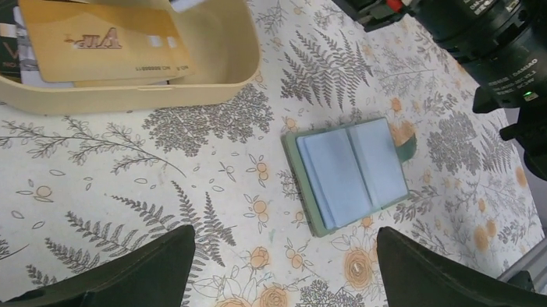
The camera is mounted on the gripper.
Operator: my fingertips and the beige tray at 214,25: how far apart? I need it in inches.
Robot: 9.3 inches.
